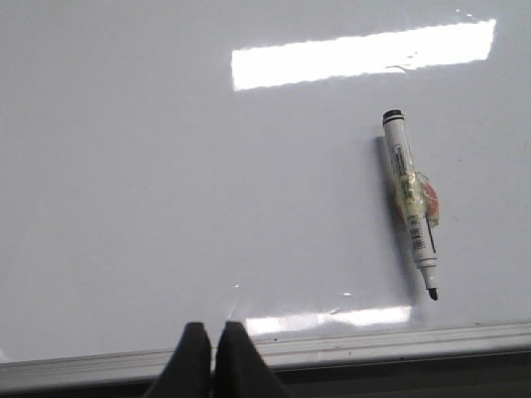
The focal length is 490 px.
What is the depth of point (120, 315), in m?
0.344
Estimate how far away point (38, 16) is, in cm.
42.5
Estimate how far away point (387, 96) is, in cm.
39.1
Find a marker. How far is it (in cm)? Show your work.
Position in the image: (411, 201)
Edge pixels: (393, 111), (431, 296)
Apparent span = √((431 - 393)² + (296 - 111)²) = 189 px
Physical span ≈ 13.5 cm
Depth = focal length × physical span / apparent span = 490 × 13.5 / 189 = 35.0 cm
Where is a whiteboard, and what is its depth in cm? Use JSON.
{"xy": [93, 198], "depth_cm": 37.2}
